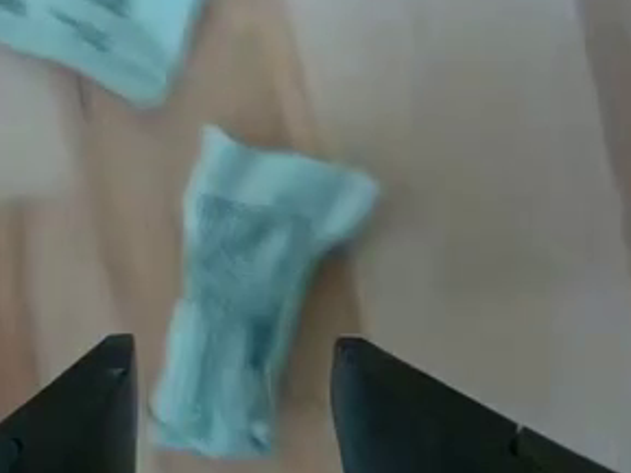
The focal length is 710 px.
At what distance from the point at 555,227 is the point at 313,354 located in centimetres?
4.5

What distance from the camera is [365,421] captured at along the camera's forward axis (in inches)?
3.68

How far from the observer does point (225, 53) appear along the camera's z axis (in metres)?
0.120

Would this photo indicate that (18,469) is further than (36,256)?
No

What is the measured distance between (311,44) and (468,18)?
0.082 ft

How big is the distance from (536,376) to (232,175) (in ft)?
0.202

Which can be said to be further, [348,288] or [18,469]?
[348,288]

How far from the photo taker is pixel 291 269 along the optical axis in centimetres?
12.2

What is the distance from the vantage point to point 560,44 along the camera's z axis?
0.121 metres

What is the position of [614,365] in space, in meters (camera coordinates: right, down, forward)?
(0.048, 0.021, 0.129)

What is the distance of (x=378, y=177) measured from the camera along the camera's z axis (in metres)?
0.124

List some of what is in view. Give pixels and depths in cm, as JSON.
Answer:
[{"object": "single crinkly green-and-white packet", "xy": [245, 290], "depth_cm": 12.2}]

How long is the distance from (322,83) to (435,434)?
0.065 metres

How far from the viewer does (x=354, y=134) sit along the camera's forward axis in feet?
0.402

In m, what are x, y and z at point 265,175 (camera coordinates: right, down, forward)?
(-0.009, -0.010, 0.121)

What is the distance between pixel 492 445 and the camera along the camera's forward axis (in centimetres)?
7.5

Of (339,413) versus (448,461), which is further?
(339,413)

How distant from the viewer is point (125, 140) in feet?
0.400
